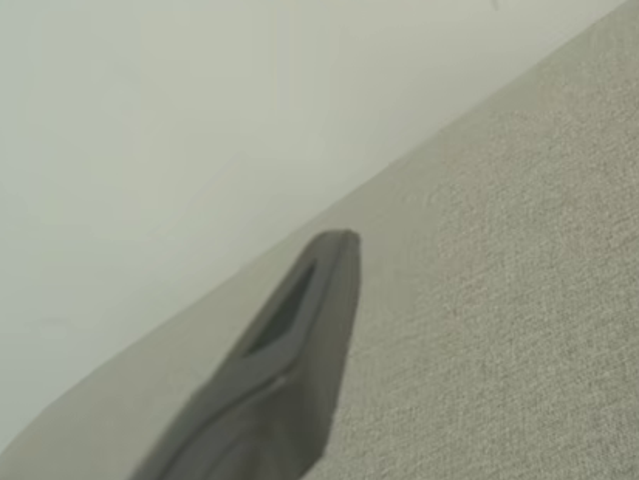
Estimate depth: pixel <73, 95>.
68.8cm.
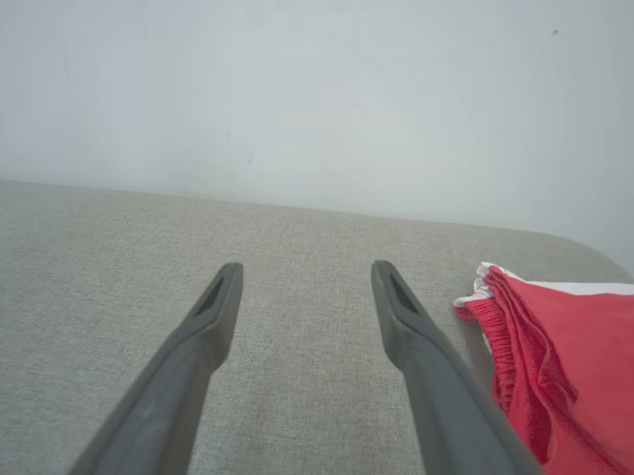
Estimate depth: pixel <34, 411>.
16.1cm.
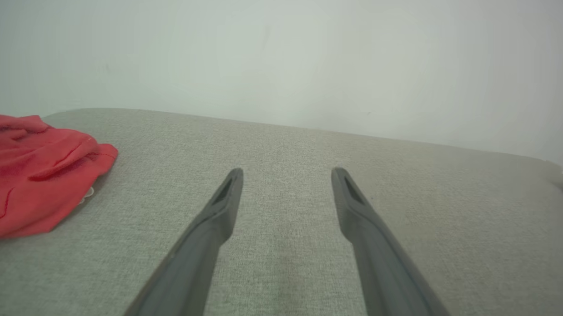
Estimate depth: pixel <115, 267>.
14.1cm.
